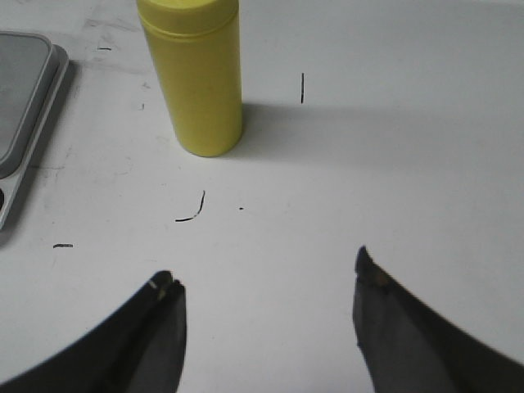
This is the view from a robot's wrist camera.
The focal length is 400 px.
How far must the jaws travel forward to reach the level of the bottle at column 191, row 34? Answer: About 15.9 centimetres
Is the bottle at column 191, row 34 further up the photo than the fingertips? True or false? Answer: True
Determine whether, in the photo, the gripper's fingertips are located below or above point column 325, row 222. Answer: Below
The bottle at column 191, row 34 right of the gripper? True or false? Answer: False
